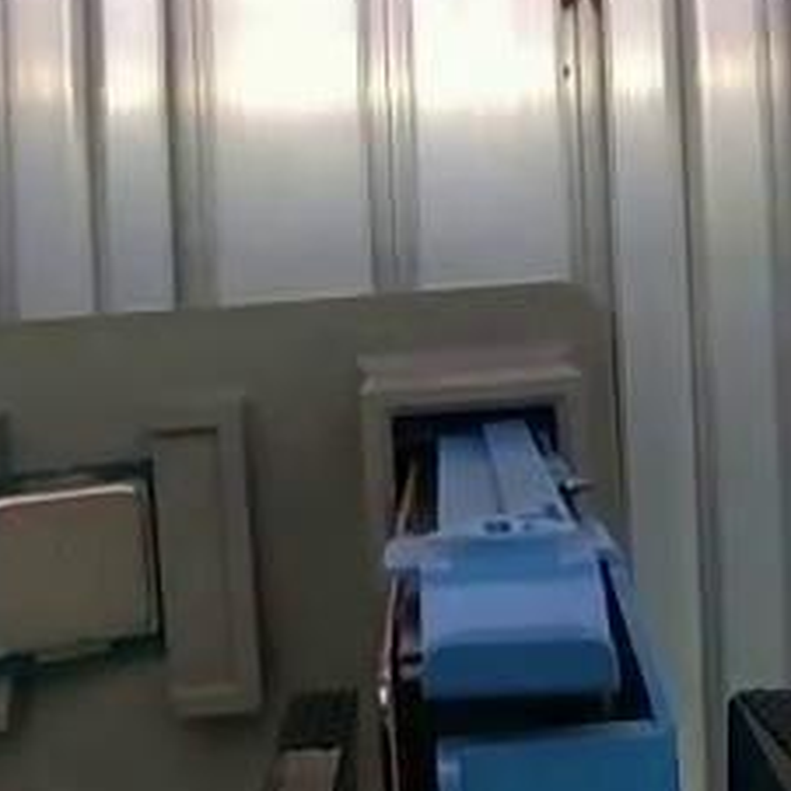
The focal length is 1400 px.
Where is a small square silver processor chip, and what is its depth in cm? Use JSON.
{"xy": [61, 551], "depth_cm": 25.9}
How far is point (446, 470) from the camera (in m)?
0.21
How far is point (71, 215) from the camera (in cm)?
28.0
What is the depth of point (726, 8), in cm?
28.3
